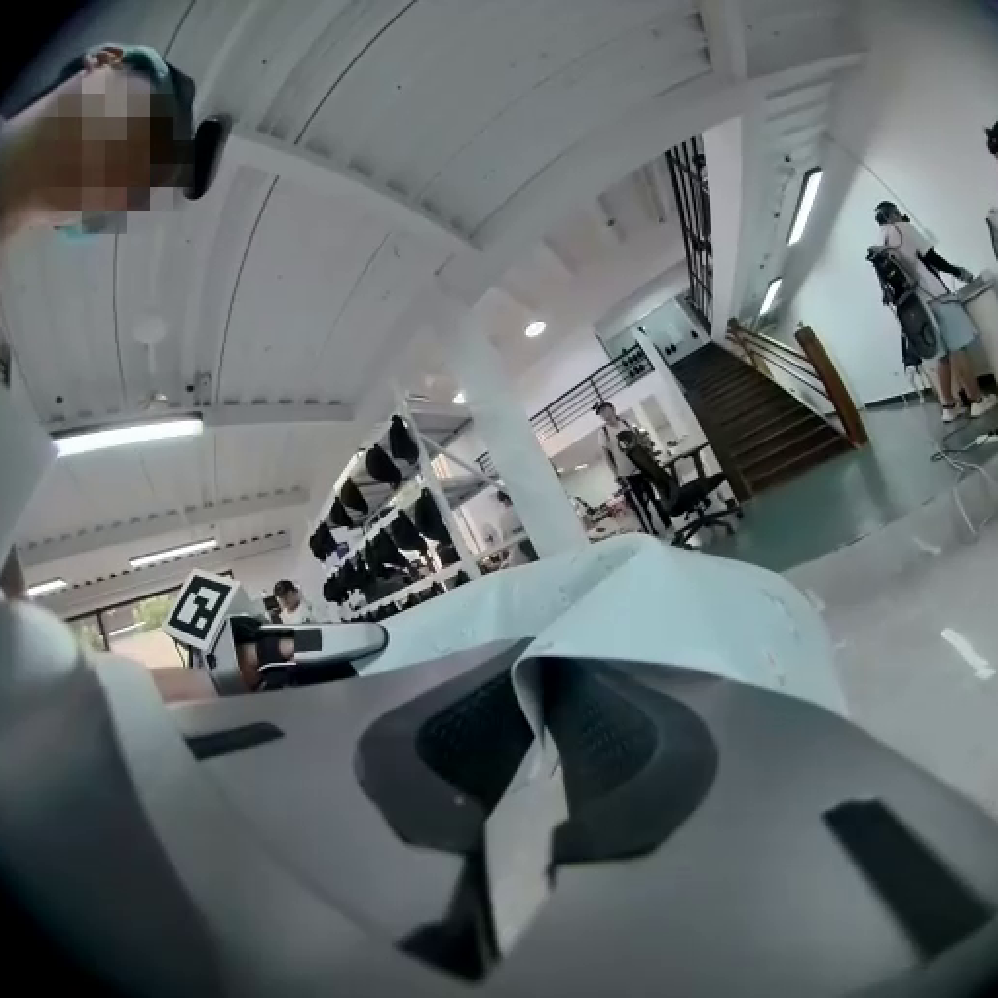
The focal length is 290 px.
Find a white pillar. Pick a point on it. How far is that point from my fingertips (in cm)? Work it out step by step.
Where the fingertips would meet: at (526, 635), depth ≈ 10.7 cm
White pillar: at (546, 515), depth ≈ 167.6 cm
Ahead = object depth - fingertip depth = 167.6 - 10.7 = 156.9 cm
Right of the fingertips ≈ 2.1 cm
Down from the fingertips ≈ 5.6 cm
Straight-line distance = √(ahead² + right² + down²) = √(156.9² + 2.1² + 5.6²) = 157.0 cm
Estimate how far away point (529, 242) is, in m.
1.539
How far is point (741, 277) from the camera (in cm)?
289.6
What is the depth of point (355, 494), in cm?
174.1
